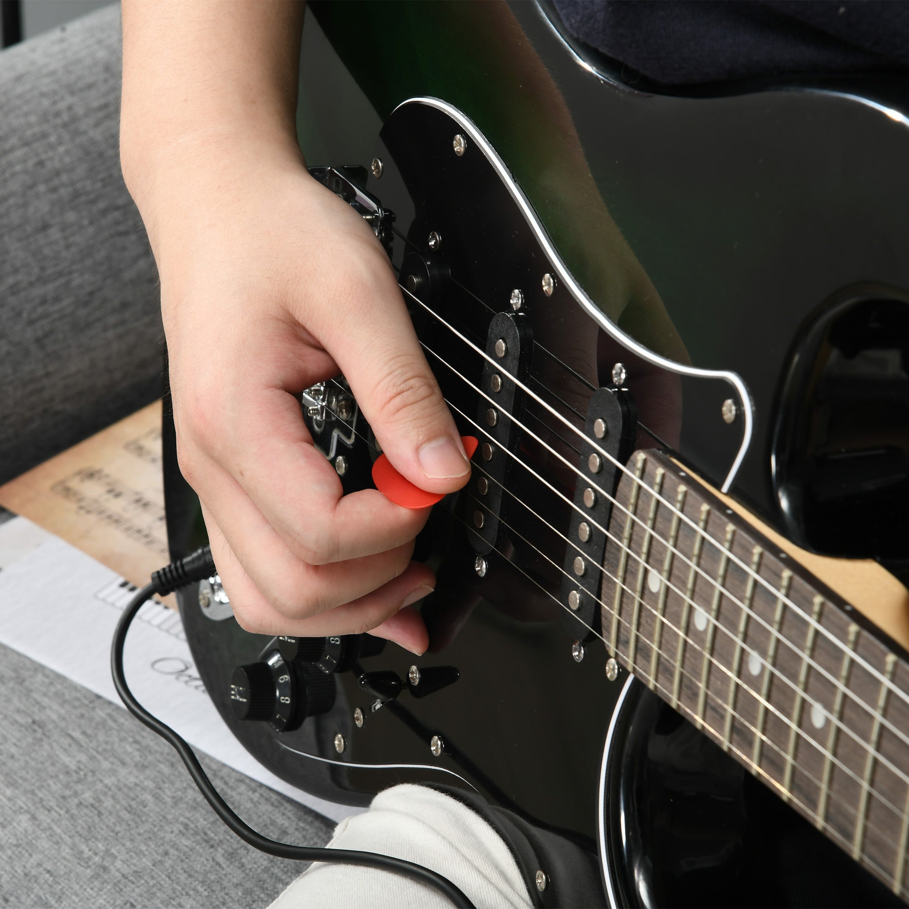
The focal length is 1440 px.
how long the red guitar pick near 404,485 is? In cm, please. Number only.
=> 3.0
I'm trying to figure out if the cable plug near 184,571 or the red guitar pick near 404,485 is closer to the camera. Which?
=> red guitar pick
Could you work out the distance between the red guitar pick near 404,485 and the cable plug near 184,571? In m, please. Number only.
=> 0.137
